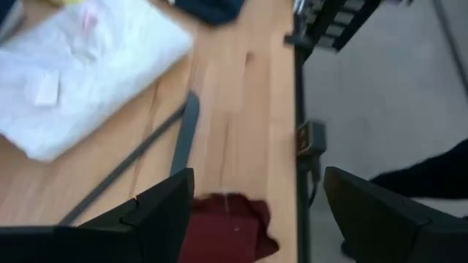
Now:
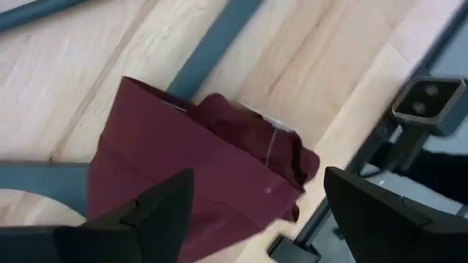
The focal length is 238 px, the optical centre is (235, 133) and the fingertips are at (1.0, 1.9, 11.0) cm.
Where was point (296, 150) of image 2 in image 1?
[247, 203]
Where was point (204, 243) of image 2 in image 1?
out of view
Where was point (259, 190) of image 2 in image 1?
[232, 231]
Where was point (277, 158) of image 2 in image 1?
[235, 210]
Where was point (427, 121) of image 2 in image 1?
[308, 148]
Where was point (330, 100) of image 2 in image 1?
[257, 165]
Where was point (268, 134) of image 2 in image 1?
[222, 199]
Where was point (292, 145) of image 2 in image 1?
[242, 201]
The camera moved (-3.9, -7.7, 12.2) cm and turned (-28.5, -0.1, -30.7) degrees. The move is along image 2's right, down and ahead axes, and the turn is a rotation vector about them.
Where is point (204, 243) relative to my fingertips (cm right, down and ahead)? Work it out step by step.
Same point in image 1: out of view, so can't triangulate
Depth ≈ 15.8 cm
Right of the camera = (x - centre x) × depth / focal length = (204 - 235) × 15.8 / 238 = -2.1 cm
Down from the camera = (y - centre y) × depth / focal length = (243 - 133) × 15.8 / 238 = 7.3 cm
From the fingertips = (right, down, depth) - fingertips = (-2.1, 7.3, 15.8) - (1.0, 1.9, 11.0) = (-3.1, 5.4, 4.8) cm
Would the fingertips close on that exact spot? no
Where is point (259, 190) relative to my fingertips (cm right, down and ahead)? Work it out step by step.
Same point in image 1: (232, 231)
Lens distortion: small
Without the rotation = (232, 231) rotated by (28.5, 0.1, 30.7) degrees = (216, 99)
Shift in y = 99 - 190 = -91 px
Pixels from centre = 99 - 133 = -34 px
Depth = (focal length × move down - pixels from centre × move ahead) / shift = (238 × (-7.7) - (-34) × 12.2) / (-91) = (-1832.6 - (-414.8)) / (-91) = -1417.8 / (-91) = 15.6 cm
Right of the camera = (x - centre x) × depth / focal length = (259 - 235) × 15.6 / 238 = 1.6 cm
Down from the camera = (y - centre y) × depth / focal length = (190 - 133) × 15.6 / 238 = 3.7 cm
From the fingertips = (right, down, depth) - fingertips = (1.6, 3.7, 15.6) - (1.0, 1.9, 11.0) = (0.6, 1.8, 4.6) cm
Would the fingertips close on that exact spot? no
